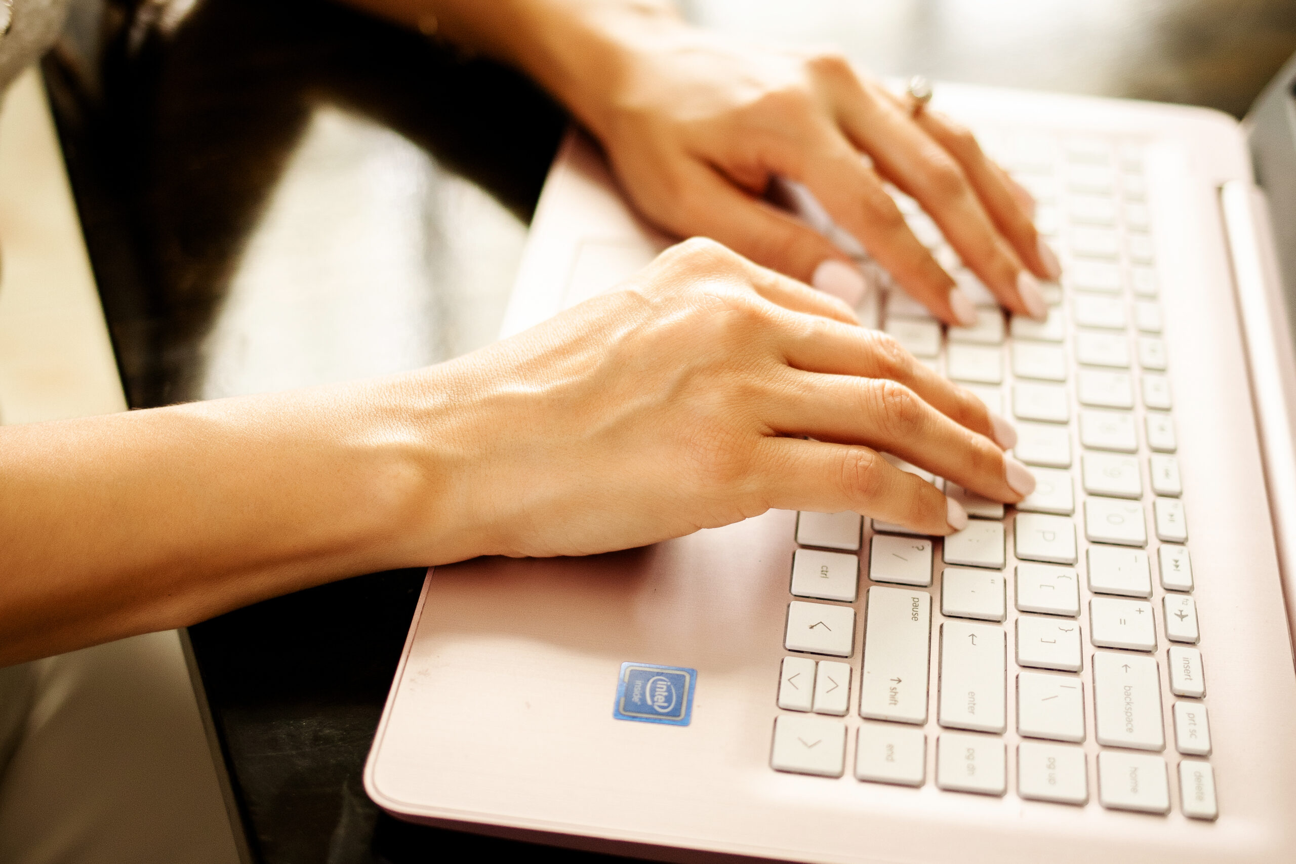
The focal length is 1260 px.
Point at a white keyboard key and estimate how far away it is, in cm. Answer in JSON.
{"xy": [896, 656], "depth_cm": 32.0}
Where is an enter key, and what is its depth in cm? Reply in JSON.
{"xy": [972, 676], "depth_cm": 31.7}
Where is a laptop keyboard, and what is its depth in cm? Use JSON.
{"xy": [1035, 565], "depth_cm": 33.9}
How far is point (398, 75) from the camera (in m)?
0.505
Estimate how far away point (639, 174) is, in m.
0.434
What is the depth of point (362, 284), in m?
0.435
